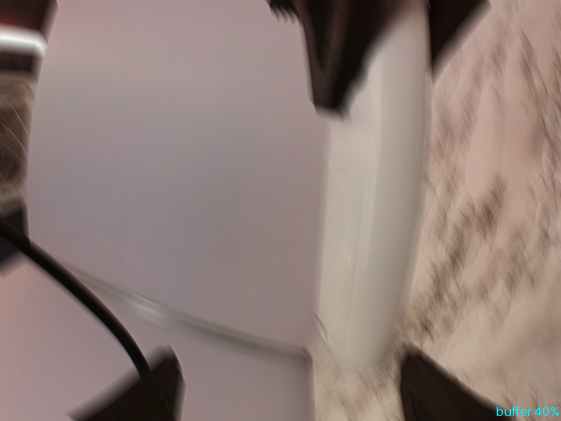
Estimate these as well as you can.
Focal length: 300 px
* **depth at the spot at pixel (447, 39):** 0.073 m
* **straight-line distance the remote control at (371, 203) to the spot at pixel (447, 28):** 0.063 m
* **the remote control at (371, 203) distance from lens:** 0.080 m
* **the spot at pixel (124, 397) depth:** 0.061 m
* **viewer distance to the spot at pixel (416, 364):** 0.078 m
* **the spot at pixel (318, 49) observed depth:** 0.088 m
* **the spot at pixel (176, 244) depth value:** 0.700 m
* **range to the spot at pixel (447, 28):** 0.071 m
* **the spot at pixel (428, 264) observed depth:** 0.351 m
